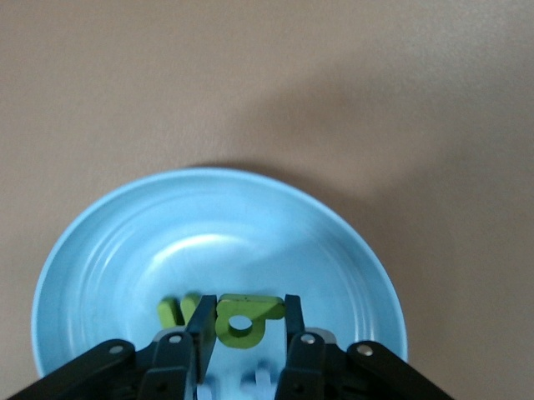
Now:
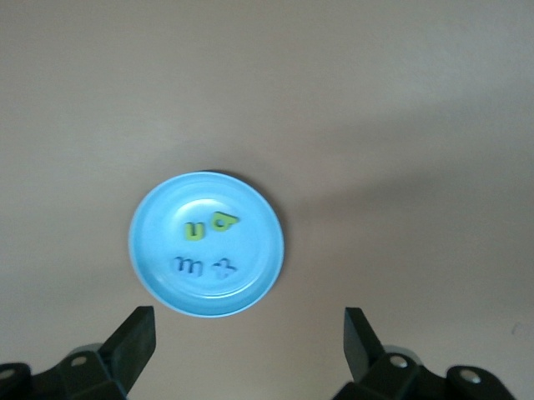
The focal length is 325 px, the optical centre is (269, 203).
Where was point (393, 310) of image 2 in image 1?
out of view
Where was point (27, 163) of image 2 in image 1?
out of view
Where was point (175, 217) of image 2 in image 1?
[134, 292]
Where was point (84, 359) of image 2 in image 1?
on the gripper
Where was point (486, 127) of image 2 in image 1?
out of view
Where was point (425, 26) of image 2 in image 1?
out of view
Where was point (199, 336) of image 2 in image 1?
out of view
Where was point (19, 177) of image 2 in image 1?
out of view
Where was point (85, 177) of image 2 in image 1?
out of view
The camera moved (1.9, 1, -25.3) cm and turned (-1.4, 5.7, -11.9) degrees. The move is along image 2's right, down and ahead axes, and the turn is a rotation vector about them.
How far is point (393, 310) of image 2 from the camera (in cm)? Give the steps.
Same point in image 1: out of view, so can't triangulate
Depth by eye ≈ 46.4 cm
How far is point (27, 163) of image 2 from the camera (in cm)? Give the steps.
Same point in image 1: out of view, so can't triangulate
Depth by eye ≈ 42.8 cm
